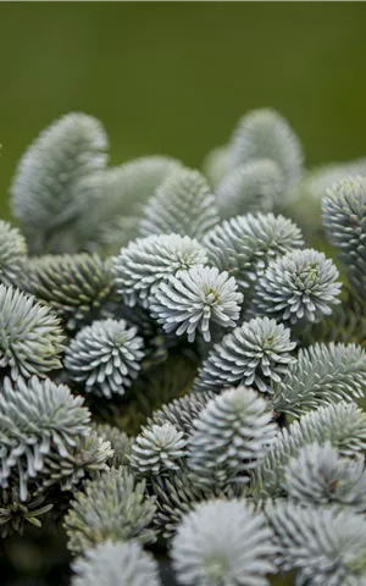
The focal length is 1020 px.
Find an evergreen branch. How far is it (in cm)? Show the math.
Pixel: (181, 206)
Endpoints: (140, 230), (209, 191)
Apparent size = √((209 - 140)² + (230 - 191)²) = 79 px
Physical size ≈ 3.1 cm
Depth = focal length × physical size / apparent size = 1020 × 3.1 / 79 = 40.0 cm
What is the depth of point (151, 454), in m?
0.331
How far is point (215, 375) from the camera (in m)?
0.351
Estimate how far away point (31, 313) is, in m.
0.338
